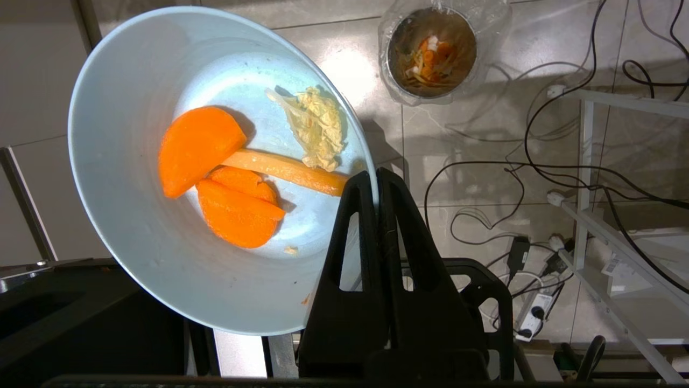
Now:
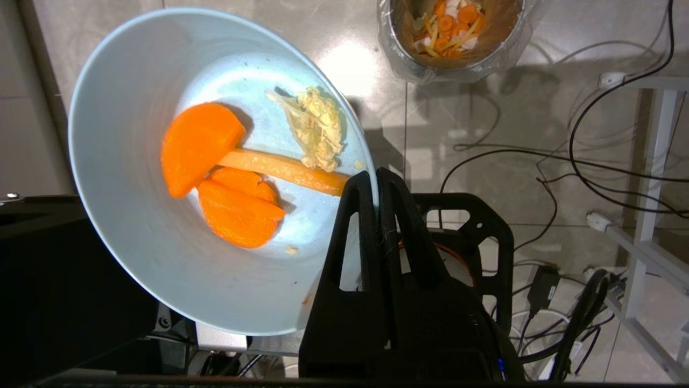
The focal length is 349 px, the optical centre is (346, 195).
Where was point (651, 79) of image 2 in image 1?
[581, 91]
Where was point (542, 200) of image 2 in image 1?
[512, 185]
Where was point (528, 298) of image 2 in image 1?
[507, 264]
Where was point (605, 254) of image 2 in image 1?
[564, 224]
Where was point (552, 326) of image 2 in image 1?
[528, 285]
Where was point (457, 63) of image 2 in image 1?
[436, 92]
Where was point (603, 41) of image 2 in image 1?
[547, 62]
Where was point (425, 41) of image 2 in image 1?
[414, 69]
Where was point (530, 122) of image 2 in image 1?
[498, 125]
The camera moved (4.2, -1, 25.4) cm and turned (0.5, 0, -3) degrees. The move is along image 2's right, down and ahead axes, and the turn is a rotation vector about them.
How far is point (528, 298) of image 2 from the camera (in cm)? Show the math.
Match in image 1: (507, 264)
Lens distortion: small
With the camera's turn undone = (507, 264) rotated by (-0.5, 0, 3) degrees = (503, 276)
Parallax in x = 503 - 528 = -25 px
Pixels from centre = 503 - 346 = 157 px
Depth = (focal length × move right - pixels from centre × move ahead) / parallax = (349 × 4.2 - 157 × 25.4) / (-25) = (1465.8 - 3987.8) / (-25) = -2522 / (-25) = 100.9 cm
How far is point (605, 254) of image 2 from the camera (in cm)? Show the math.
Match in image 1: (564, 224)
Lens distortion: small
With the camera's turn undone = (564, 224) rotated by (-0.5, 0, 3) degrees = (562, 238)
Parallax in x = 562 - 605 = -43 px
Pixels from centre = 562 - 346 = 216 px
Depth = (focal length × move right - pixels from centre × move ahead) / parallax = (349 × 4.2 - 216 × 25.4) / (-43) = (1465.8 - 5486.4) / (-43) = -4020.6 / (-43) = 93.5 cm
